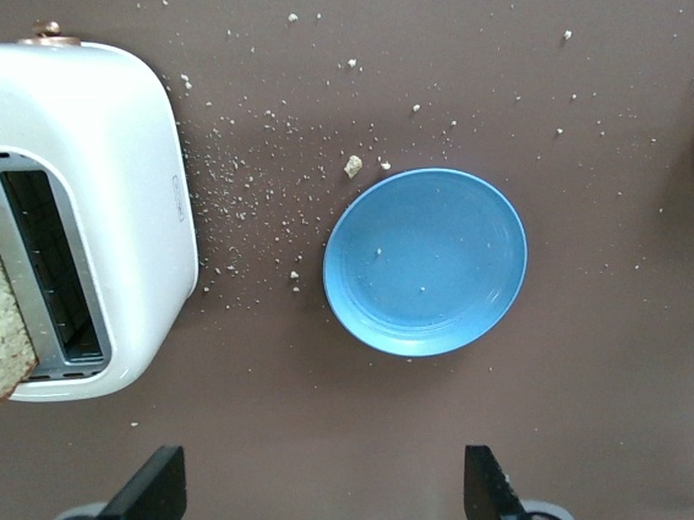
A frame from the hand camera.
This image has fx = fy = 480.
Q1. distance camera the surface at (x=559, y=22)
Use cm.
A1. roughly 39.7 cm

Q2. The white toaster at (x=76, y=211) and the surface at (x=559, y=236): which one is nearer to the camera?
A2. the white toaster at (x=76, y=211)

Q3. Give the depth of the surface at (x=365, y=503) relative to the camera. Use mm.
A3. roughly 613 mm

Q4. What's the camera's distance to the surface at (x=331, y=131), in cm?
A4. roughly 42.0 cm

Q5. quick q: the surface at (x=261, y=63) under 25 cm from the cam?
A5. no

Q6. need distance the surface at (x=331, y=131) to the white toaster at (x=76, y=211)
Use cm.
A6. roughly 22.2 cm

